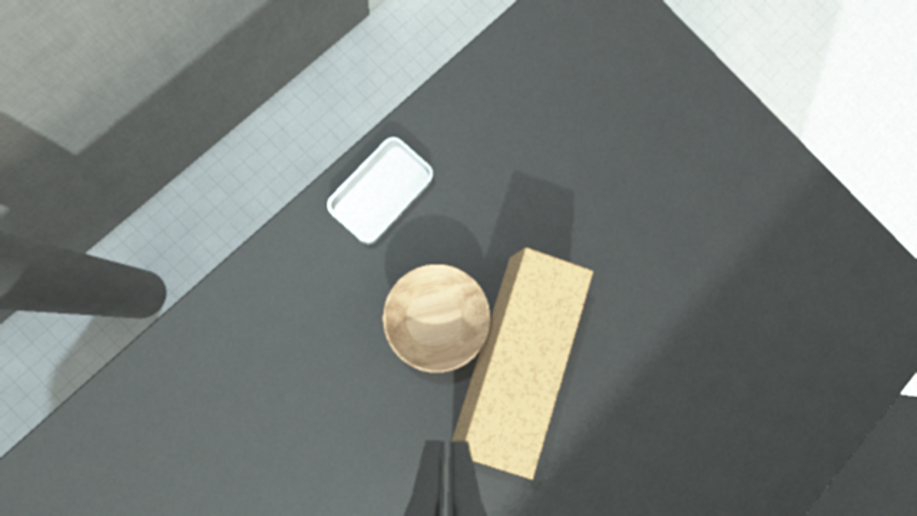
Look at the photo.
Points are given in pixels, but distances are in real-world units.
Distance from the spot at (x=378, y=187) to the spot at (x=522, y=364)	0.196 metres
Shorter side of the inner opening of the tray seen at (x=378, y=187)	0.047 metres
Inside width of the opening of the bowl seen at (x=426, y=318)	0.082 metres
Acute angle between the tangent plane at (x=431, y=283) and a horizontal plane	58 degrees
